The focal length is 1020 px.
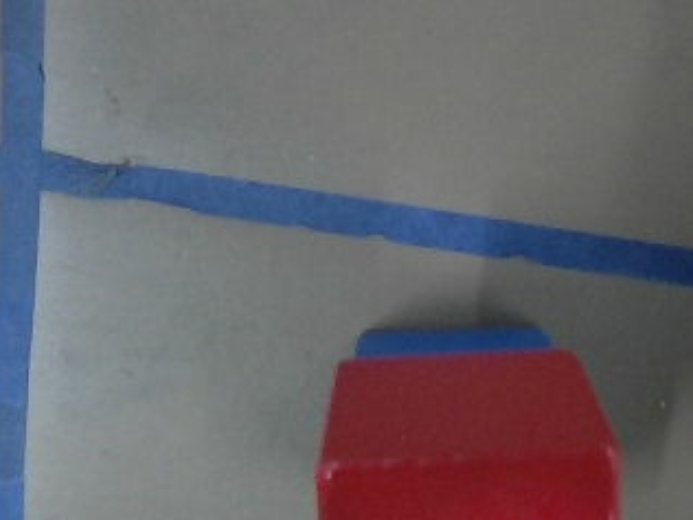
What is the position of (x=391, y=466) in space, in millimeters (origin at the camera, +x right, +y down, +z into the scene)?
(7, 33, 164)

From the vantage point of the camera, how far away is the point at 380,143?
246 millimetres

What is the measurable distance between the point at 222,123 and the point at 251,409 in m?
0.073

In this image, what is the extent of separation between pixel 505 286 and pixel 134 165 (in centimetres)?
9.5

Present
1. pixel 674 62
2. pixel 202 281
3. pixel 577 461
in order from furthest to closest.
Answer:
pixel 202 281 → pixel 674 62 → pixel 577 461

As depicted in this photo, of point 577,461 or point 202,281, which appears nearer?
point 577,461

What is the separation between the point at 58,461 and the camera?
0.273 meters

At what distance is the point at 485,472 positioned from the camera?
0.537 ft

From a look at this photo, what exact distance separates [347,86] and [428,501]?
0.368 feet

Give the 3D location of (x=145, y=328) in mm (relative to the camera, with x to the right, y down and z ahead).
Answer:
(-50, 17, 262)

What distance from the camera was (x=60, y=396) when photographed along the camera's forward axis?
0.879ft

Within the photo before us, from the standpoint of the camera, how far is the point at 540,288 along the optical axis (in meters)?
0.252

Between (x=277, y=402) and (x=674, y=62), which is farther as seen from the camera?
(x=277, y=402)

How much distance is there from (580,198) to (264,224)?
0.254ft

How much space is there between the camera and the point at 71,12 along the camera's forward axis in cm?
24.3

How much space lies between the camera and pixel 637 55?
0.774 feet

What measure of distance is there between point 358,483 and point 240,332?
10.1cm

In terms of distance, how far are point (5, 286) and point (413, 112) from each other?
0.360ft

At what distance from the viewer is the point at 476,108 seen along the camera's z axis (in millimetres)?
242

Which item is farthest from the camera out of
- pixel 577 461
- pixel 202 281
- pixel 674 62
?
pixel 202 281

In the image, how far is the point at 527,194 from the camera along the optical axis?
24.6cm

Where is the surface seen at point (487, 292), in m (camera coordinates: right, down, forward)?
(0.035, 0.008, 0.253)

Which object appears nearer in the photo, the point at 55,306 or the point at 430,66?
the point at 430,66
